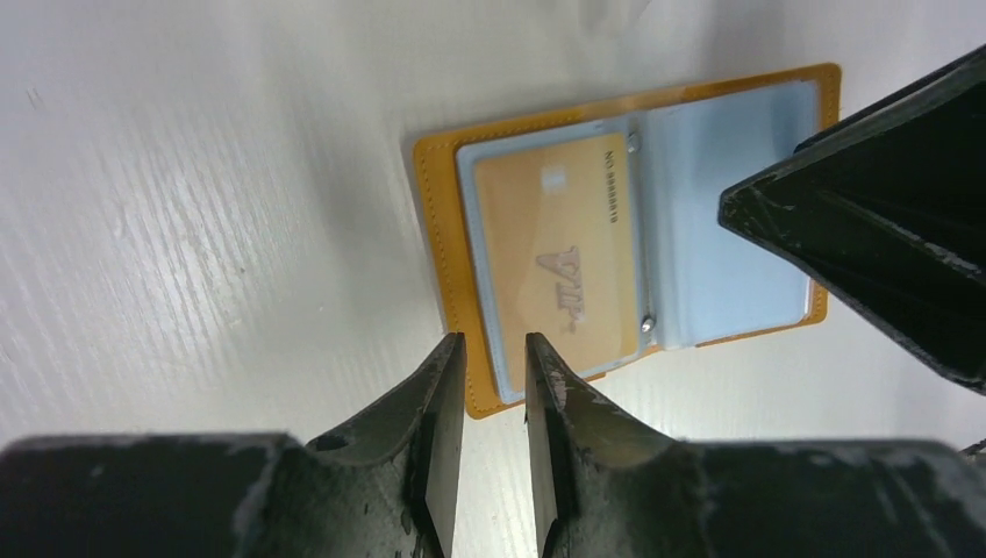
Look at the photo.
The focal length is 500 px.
Could you estimate the x, y, z coordinates of the gold credit card relative to the camera? I'd like them in cm, and the axes are x right, y down, z forward. Answer: (1.7, -3.0, 16.7)
